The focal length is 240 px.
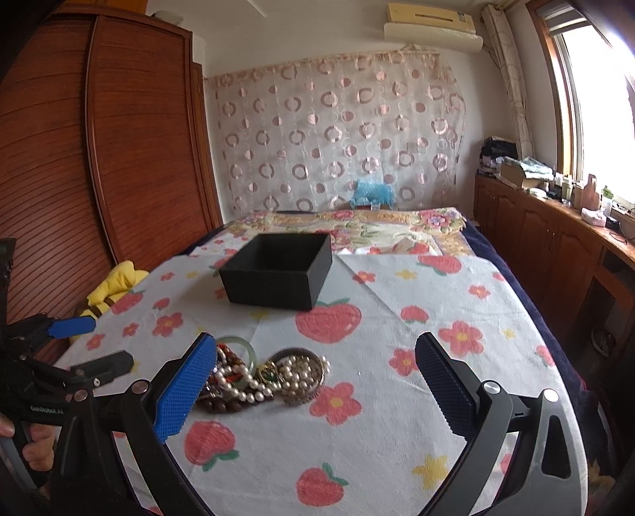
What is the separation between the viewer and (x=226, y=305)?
0.33m

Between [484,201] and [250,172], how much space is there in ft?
7.00

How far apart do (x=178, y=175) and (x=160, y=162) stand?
151 mm

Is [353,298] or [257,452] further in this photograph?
[353,298]

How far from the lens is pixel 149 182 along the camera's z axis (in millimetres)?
898

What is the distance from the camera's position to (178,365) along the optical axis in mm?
77

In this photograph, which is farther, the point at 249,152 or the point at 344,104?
the point at 249,152

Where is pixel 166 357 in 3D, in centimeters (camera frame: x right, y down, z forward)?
(-18.3, 11.0, 24.2)

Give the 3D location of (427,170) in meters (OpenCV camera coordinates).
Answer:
(0.959, -0.838, 1.839)

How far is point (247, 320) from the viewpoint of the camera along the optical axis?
0.986 feet

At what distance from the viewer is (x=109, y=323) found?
0.988 feet

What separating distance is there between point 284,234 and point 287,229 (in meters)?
1.02

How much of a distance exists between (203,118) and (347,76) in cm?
138.7

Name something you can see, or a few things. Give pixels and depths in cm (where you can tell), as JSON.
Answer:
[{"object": "pale green bangle", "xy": [242, 343]}, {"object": "window", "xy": [595, 99]}, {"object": "wooden wardrobe", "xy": [99, 159]}, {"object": "pearl strand", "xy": [254, 387]}, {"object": "round metal dish", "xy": [302, 377], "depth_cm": 20.4}]

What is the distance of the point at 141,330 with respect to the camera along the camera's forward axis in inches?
11.39

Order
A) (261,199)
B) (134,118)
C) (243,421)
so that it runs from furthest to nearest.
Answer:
(261,199) > (134,118) > (243,421)

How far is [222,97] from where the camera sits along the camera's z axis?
5.929 ft

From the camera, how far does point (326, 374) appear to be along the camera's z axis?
0.704 ft
